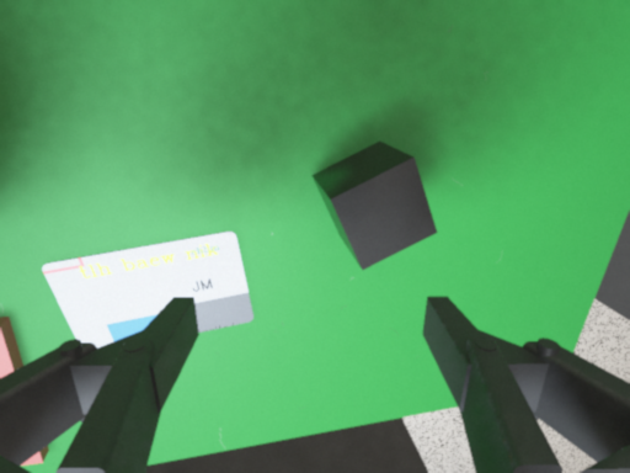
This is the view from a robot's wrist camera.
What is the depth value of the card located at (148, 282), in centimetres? Approx. 17.4 cm
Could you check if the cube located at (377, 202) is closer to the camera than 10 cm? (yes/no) No
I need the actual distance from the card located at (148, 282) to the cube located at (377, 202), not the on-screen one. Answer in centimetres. Approx. 11.5 cm
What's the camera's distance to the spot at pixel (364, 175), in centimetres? Approx. 14.3 cm
